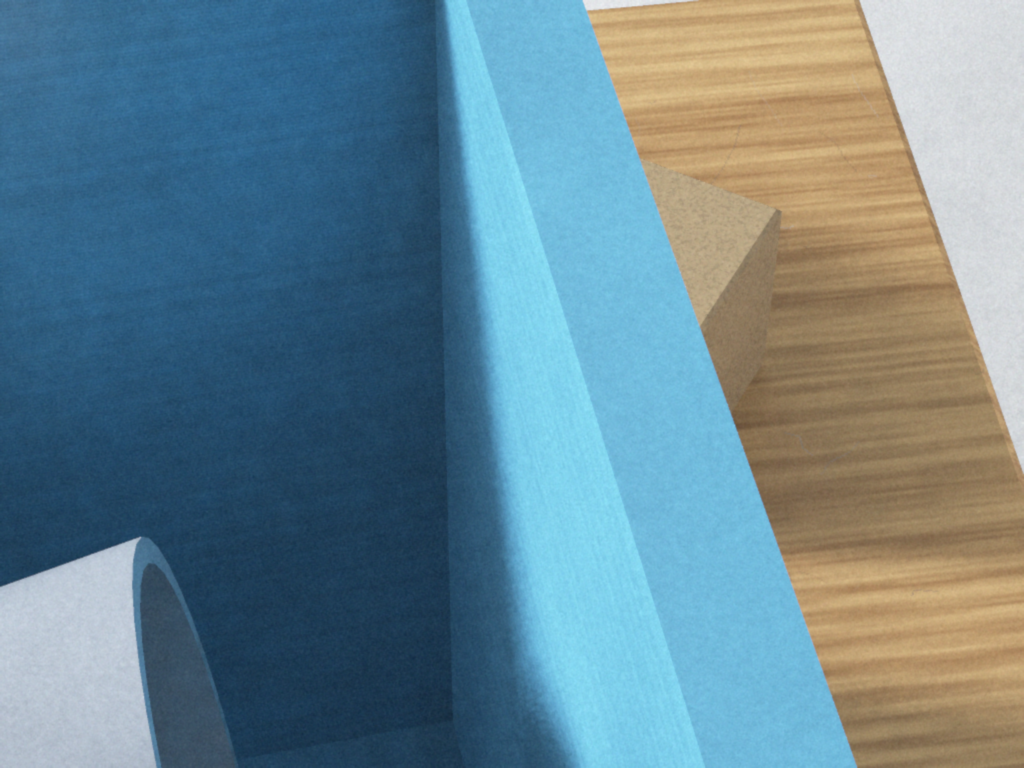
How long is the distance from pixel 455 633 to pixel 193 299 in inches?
3.32

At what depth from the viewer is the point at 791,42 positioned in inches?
20.21

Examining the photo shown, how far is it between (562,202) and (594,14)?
0.28m

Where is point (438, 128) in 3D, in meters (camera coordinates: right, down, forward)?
(-0.009, -0.031, 0.303)

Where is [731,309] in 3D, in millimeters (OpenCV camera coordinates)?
(37, -12, 420)

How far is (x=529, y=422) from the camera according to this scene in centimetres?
26.9

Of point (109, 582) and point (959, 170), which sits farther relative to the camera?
point (959, 170)

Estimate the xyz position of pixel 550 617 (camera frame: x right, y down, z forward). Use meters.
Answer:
(0.004, 0.026, 0.277)

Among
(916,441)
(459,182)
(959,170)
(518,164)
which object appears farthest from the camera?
(959,170)

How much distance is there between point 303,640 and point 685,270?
0.09 meters

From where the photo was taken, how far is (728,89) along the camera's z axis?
0.50m

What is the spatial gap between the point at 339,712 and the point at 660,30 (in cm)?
18.3

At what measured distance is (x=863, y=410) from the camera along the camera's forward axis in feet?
1.48

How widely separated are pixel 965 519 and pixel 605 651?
203 millimetres

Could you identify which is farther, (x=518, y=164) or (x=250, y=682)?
(x=250, y=682)

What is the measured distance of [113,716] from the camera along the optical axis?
25.0 cm

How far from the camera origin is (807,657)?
0.693 ft

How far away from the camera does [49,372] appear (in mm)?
321

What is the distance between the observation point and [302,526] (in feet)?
1.17

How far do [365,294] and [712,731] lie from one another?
5.06 inches

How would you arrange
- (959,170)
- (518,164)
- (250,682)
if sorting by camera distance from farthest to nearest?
1. (959,170)
2. (250,682)
3. (518,164)

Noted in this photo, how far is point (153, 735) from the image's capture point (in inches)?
9.87
